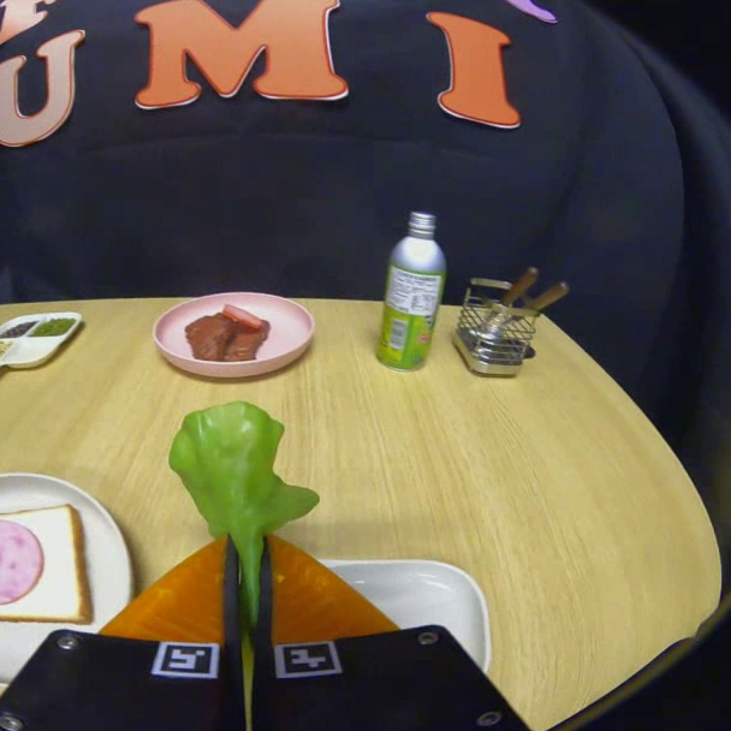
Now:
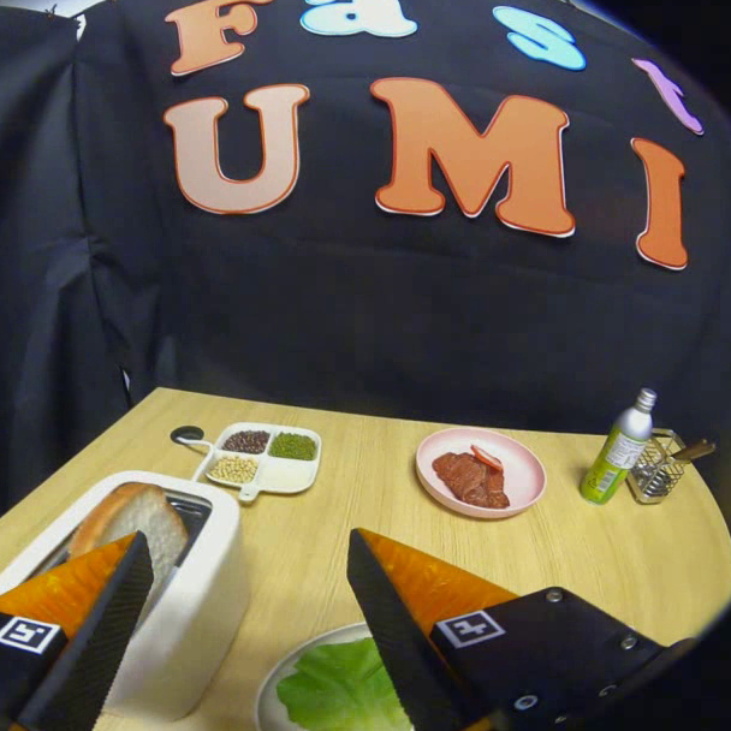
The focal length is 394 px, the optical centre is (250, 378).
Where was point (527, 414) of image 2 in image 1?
[336, 287]
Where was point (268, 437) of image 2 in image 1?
[37, 323]
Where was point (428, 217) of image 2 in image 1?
[186, 105]
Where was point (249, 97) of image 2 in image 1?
[40, 49]
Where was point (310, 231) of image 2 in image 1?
[87, 142]
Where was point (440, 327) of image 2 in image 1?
[215, 206]
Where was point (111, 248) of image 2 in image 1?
out of view
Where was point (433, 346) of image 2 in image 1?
[212, 227]
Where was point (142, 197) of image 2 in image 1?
out of view
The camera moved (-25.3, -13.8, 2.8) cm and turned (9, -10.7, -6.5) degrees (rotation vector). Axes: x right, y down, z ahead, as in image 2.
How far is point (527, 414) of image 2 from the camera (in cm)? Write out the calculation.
Same point in image 1: (336, 287)
Lens distortion: too large to triangulate
Depth ≈ 64.6 cm
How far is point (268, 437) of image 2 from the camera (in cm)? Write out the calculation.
Same point in image 1: (37, 323)
Lens distortion: too large to triangulate
Depth ≈ 59.5 cm
